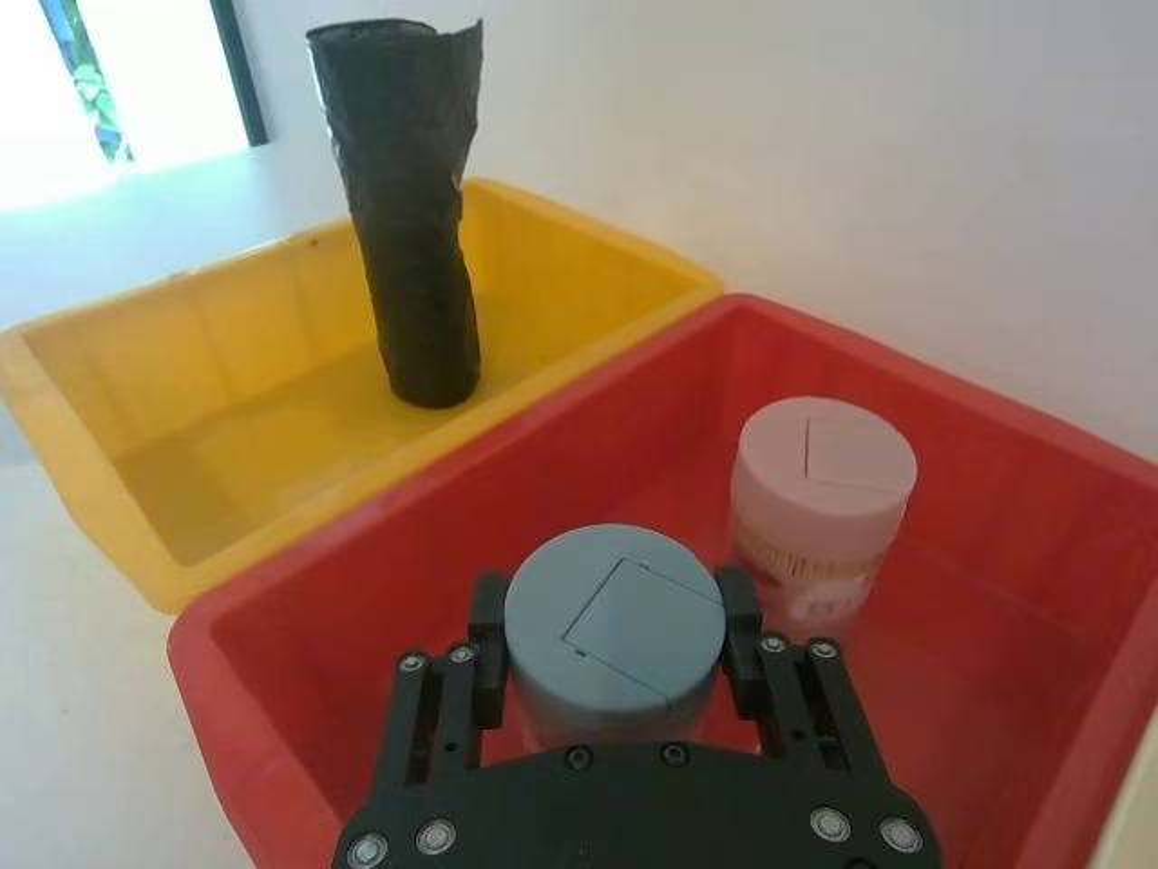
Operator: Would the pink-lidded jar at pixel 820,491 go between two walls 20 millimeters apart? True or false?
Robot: False
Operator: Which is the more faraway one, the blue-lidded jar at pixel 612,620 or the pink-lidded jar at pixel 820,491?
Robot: The pink-lidded jar
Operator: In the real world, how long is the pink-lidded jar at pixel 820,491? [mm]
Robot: 67 millimeters
